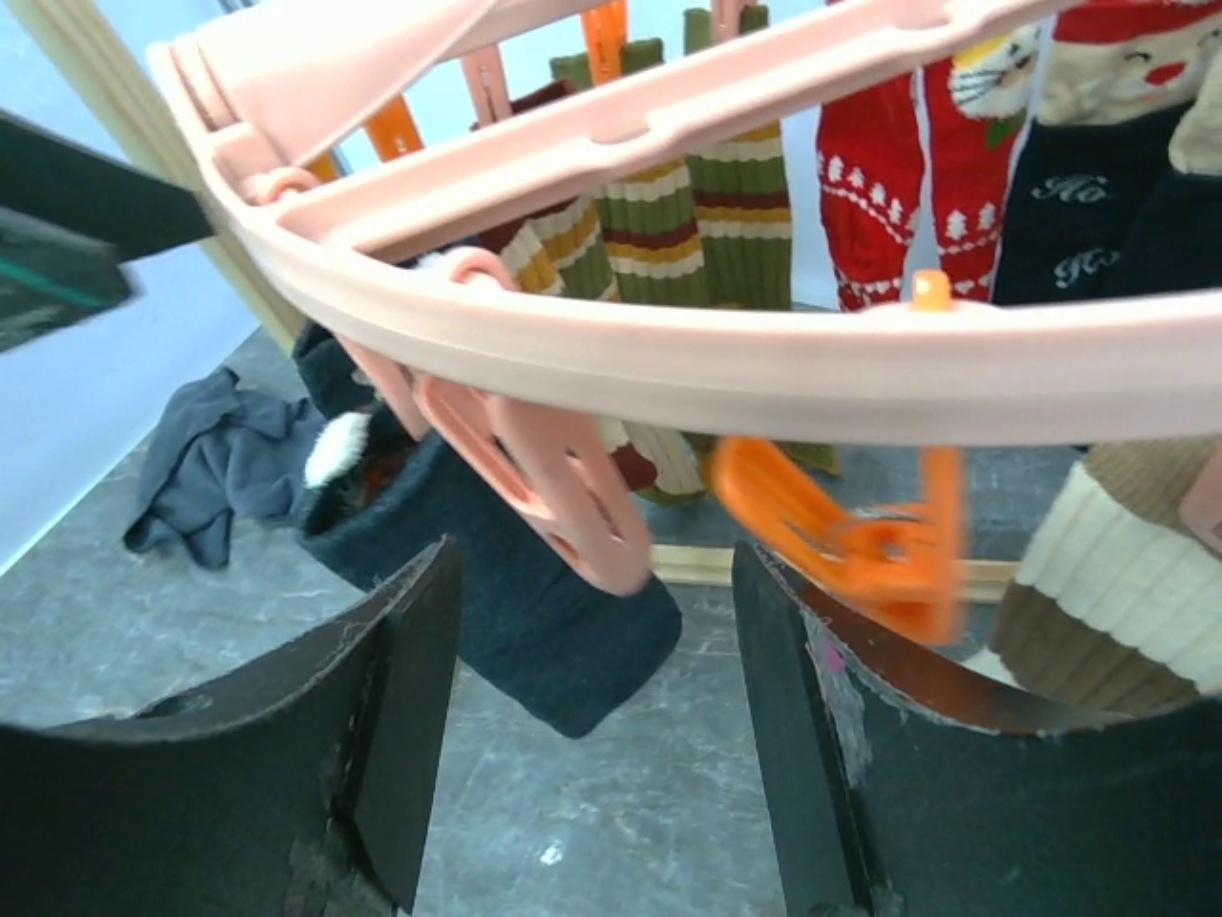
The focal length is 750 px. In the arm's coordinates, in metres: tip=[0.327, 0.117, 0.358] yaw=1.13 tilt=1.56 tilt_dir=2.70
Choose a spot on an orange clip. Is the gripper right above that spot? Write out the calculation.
Orange clip: pixel (608, 46)
Where the gripper would land: (597, 564)
Gap right in the image ~ 0.004 m
Gap up in the image ~ 0.261 m
Image right, in the arm's axes = (cos(yaw), sin(yaw)) = (cos(1.13), sin(1.13)) = (0.427, 0.904)
Image up, in the arm's axes = (-sin(yaw), cos(yaw)) = (-0.904, 0.427)
Move = gap right * image right + gap up * image up = 0.004 * (0.427, 0.904) + 0.261 * (-0.904, 0.427) = (-0.234, 0.115) m
New position = tip + move = (0.327, 0.117) + (-0.234, 0.115) = (0.093, 0.232) m
Distance to move = sqrt((-0.234)**2 + 0.115**2) = 0.261 m
Lined up (within 0.02 m)? 0.261 >= 0.02, so no
